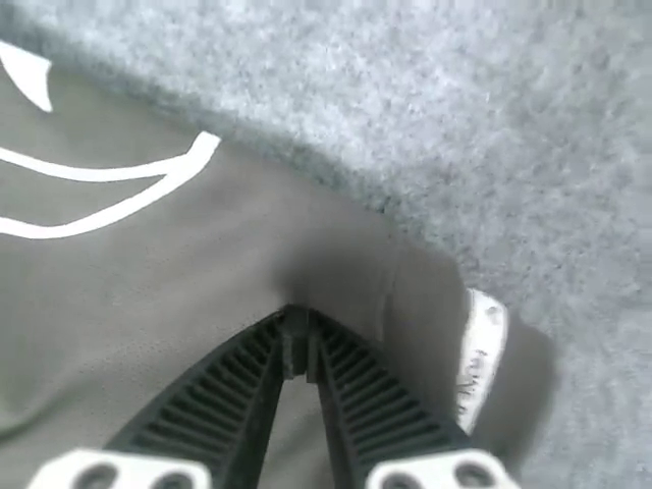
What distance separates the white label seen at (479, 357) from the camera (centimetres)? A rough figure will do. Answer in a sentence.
The photo places the white label seen at (479, 357) at a depth of 14 centimeters.

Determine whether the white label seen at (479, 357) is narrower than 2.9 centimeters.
yes

